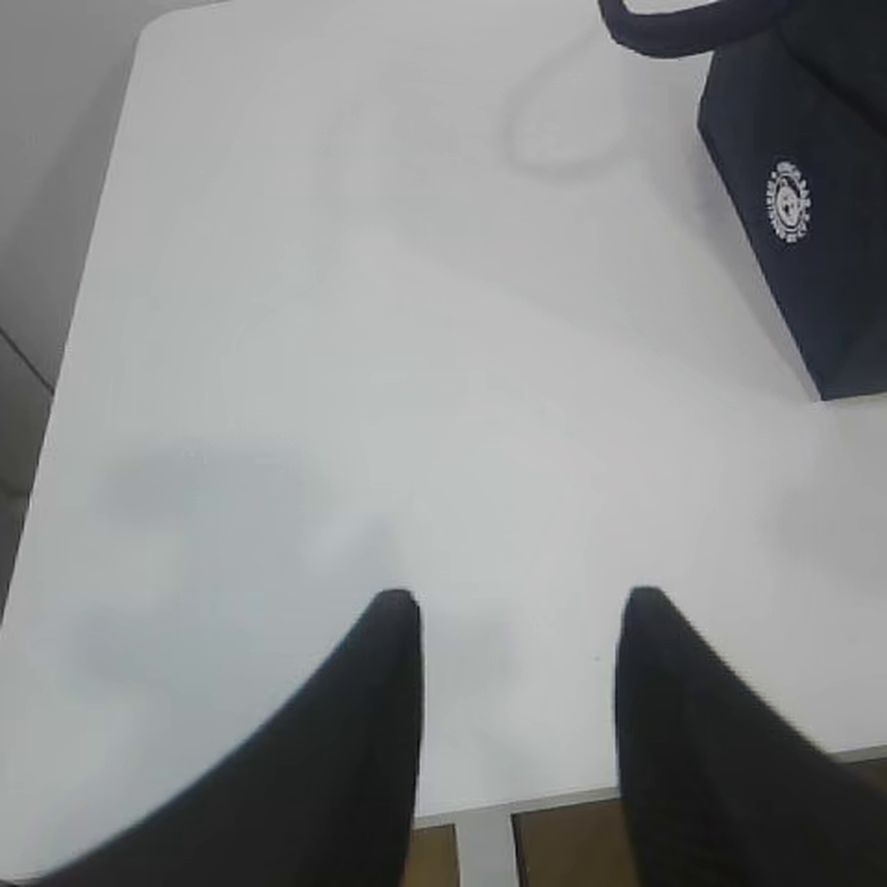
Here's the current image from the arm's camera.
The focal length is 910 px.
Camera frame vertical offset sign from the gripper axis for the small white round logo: up
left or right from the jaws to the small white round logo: right
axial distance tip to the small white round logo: 27.7 centimetres
